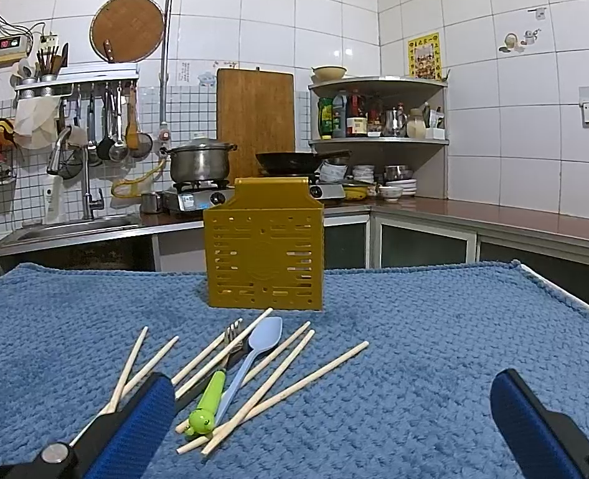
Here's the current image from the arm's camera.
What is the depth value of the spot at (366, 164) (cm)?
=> About 216.7 cm
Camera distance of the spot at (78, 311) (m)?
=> About 0.480 m
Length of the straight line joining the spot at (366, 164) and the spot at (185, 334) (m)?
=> About 1.908 m
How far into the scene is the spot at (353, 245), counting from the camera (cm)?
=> About 162.6 cm
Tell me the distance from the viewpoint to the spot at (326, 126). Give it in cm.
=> About 205.8 cm
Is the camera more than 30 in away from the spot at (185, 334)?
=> Nope
